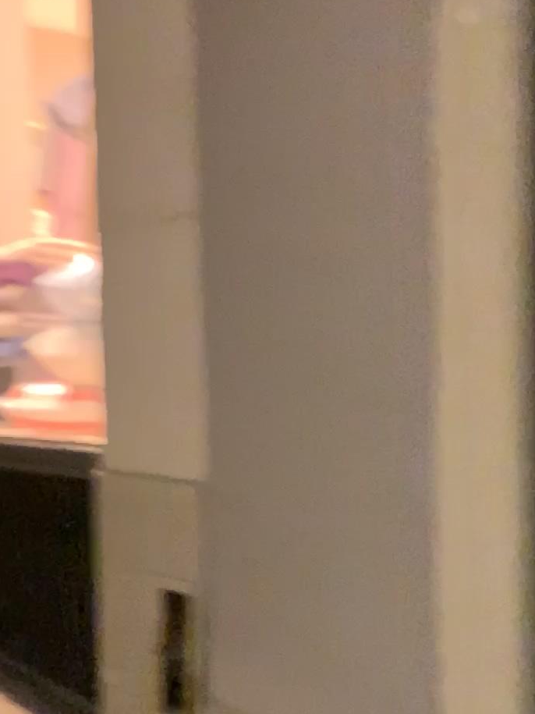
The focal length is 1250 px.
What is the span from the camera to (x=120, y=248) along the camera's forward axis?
8.42 ft

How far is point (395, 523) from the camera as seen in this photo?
80.1 inches

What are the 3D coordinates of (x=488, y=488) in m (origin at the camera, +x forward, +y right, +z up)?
(1.91, 0.34, -0.20)

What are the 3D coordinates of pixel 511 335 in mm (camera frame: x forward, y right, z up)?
(1885, 367, 31)

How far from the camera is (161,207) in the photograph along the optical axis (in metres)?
2.52

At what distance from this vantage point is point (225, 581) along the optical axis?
95.8 inches

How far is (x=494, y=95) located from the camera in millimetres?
1865

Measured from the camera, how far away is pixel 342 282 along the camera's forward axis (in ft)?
6.98

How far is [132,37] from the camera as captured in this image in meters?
2.55

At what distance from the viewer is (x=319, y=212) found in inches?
86.3

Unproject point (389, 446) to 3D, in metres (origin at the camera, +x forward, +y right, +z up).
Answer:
(2.04, 0.20, -0.15)

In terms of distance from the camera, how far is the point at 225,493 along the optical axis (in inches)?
94.6
